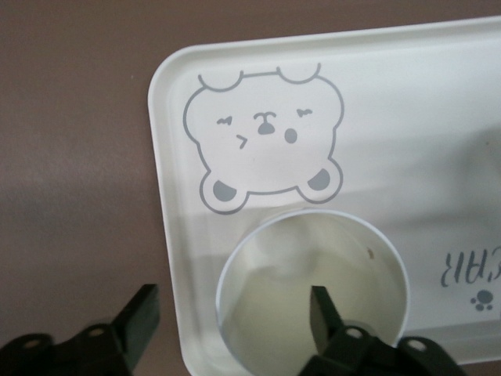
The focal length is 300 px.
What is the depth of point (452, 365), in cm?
9.3
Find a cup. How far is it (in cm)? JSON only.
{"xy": [305, 248], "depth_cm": 19.6}
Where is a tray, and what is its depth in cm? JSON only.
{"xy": [371, 124], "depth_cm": 19.8}
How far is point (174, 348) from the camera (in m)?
0.205
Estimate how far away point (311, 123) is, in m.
0.197
